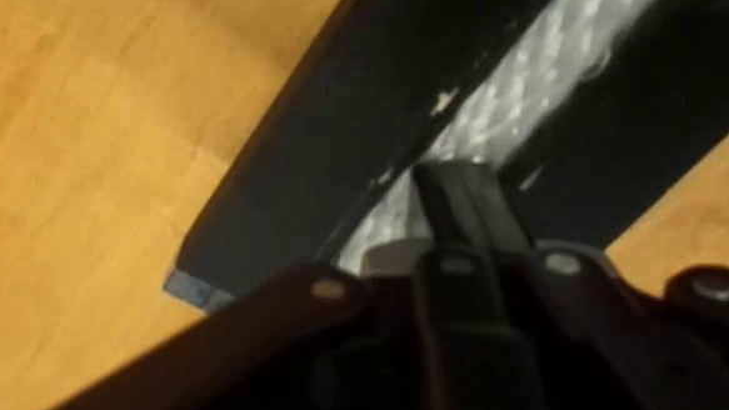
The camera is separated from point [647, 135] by 164 mm.
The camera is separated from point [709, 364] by 103 mm.
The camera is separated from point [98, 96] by 234 mm.
